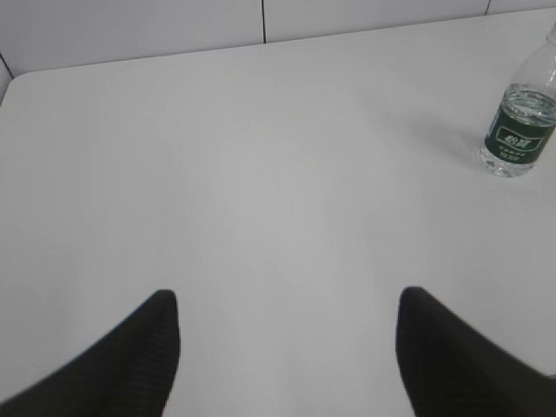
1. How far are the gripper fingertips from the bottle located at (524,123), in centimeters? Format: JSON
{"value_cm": 39.9}
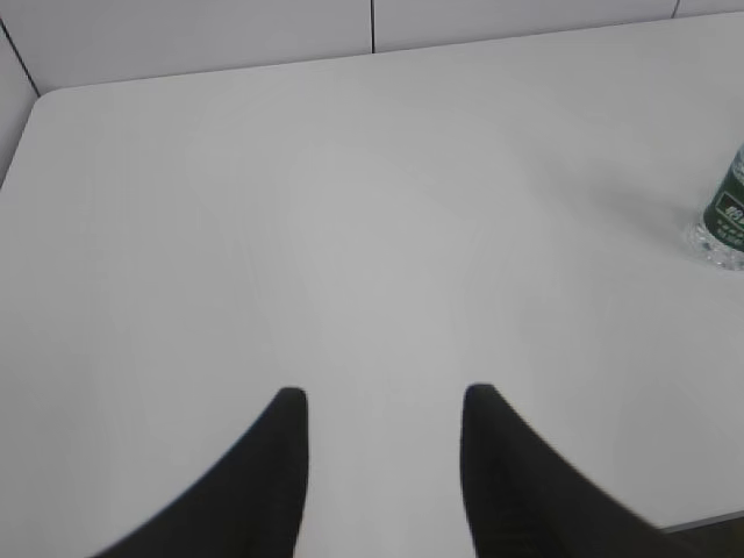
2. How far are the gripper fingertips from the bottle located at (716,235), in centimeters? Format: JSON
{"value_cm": 42.7}
